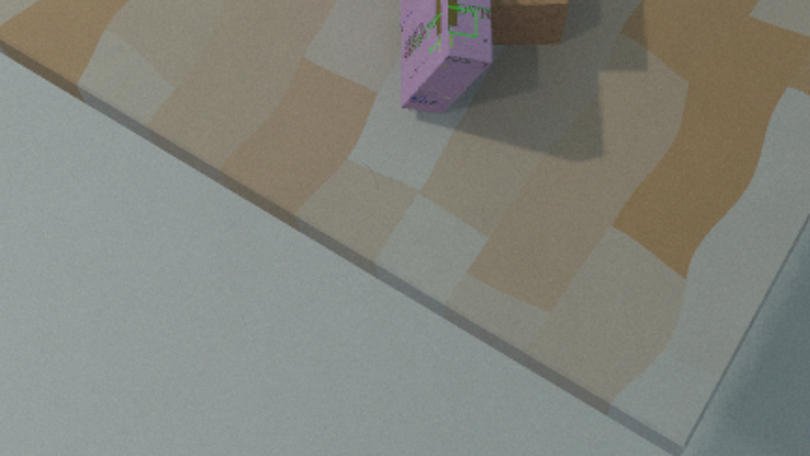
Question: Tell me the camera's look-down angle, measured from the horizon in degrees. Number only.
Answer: 70

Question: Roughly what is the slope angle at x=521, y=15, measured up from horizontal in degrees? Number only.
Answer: 90

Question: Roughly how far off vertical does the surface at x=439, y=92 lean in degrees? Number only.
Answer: 0

